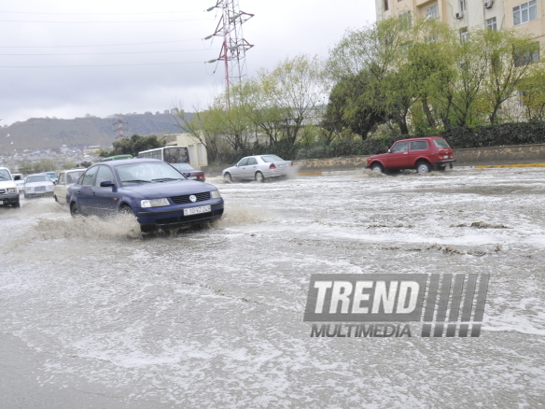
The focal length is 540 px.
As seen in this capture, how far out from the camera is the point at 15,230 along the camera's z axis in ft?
40.6

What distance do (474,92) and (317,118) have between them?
1265 cm

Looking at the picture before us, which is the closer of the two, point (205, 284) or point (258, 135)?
point (205, 284)

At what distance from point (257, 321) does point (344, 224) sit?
5.37 meters

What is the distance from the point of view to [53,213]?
55.5 feet

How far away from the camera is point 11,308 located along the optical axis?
5.34m

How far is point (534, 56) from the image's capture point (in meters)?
27.1

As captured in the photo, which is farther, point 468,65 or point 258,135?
point 258,135

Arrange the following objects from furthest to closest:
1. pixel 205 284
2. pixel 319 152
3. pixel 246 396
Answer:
pixel 319 152 > pixel 205 284 > pixel 246 396

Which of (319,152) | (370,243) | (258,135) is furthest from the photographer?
(258,135)

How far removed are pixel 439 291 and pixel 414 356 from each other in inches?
61.1

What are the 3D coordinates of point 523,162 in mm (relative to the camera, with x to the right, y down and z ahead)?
(11613, -1925, 24916)

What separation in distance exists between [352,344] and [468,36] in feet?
91.6

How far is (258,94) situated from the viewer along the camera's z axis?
39090 mm

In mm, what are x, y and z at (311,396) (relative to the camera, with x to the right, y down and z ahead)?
(222, 1098, 3075)

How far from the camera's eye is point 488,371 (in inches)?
129

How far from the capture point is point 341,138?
37298 mm

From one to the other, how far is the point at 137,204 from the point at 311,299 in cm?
513

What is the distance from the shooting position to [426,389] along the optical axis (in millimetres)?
3073

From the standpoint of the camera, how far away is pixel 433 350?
3668 millimetres

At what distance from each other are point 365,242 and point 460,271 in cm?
210

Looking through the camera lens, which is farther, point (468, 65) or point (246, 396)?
point (468, 65)

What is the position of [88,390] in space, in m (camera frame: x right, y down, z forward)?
(-1.14, 1.15, 3.31)
